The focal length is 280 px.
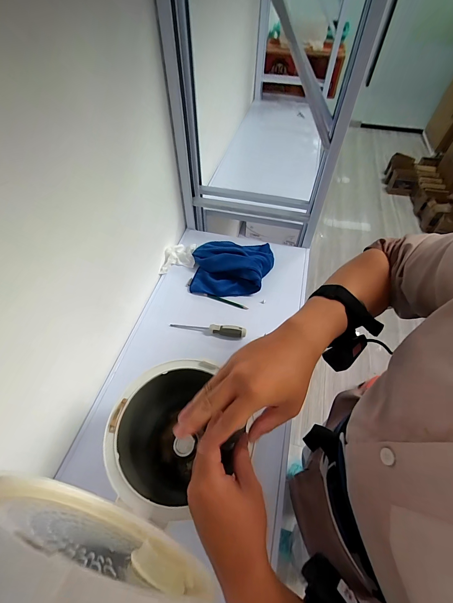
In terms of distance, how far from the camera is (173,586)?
0.206m

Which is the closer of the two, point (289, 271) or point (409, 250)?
point (409, 250)

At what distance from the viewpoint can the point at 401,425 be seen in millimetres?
282

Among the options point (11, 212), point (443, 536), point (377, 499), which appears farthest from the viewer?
point (11, 212)

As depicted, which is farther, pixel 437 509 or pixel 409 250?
pixel 409 250

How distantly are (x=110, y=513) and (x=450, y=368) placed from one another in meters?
0.373

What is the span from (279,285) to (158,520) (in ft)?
1.983

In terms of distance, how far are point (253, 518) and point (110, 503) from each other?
0.163 metres

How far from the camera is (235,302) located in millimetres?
750

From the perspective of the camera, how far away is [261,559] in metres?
0.265

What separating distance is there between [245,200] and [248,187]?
1189mm

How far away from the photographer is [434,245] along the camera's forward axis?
34.6 cm

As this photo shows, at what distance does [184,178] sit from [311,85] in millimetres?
404

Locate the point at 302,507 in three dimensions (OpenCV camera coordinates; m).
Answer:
(0.144, 0.393, 0.531)

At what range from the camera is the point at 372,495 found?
0.287 meters

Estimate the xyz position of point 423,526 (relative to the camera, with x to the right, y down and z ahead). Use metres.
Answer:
(0.160, 0.182, 0.225)

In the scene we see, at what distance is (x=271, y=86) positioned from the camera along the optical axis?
1802 millimetres

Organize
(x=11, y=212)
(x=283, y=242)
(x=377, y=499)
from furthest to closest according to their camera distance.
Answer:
(x=283, y=242) > (x=11, y=212) > (x=377, y=499)

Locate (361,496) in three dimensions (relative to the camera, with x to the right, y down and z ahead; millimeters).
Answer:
(147, 212, 302)

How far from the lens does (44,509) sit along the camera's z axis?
0.785ft

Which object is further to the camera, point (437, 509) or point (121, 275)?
point (121, 275)

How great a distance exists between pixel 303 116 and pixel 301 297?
126.9cm

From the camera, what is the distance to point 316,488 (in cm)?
47.9
